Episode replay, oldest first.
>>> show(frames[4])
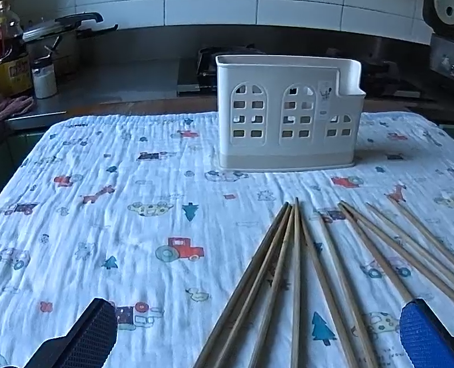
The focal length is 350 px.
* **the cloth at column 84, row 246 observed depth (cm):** 33.3
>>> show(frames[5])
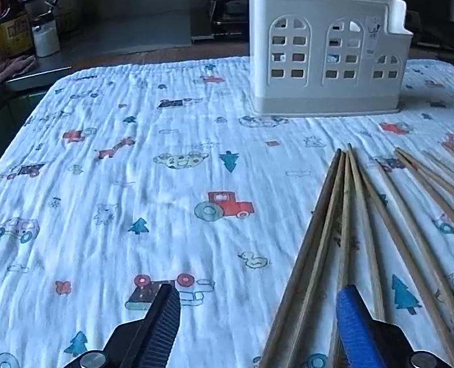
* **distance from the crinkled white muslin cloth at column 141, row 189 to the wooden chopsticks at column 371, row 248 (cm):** 19.3
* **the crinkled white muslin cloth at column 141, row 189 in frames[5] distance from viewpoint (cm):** 30.1
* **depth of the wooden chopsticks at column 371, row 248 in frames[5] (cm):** 22.8
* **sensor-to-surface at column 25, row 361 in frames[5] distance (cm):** 17.3
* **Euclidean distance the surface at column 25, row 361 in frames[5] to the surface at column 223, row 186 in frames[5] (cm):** 20.7
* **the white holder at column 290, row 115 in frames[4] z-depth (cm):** 42.8
